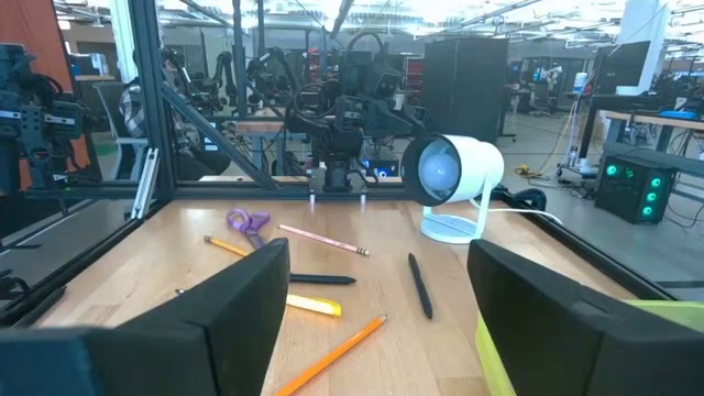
Query: Is moving the gripper left a move away from the orange pencil at (301, 378)? Answer yes or no.
Result: no
Query: Is the yellow pen at (321, 306) left or right of the fingertips from this viewpoint?
Result: left
Query: Up or down in the image: which way must the orange pencil at (301, 378) move to reach the yellow pen at (321, 306)?
Result: up
Query: Does the gripper overshoot the yellow pen at (321, 306) with its fingertips when it advances 10 cm in its pointing direction? Answer yes or no.
Result: no
Query: Hey, if I nudge the gripper 30 cm forward, are the fingertips going to end up short of the orange pencil at (301, 378)? Answer yes or no.
Result: no
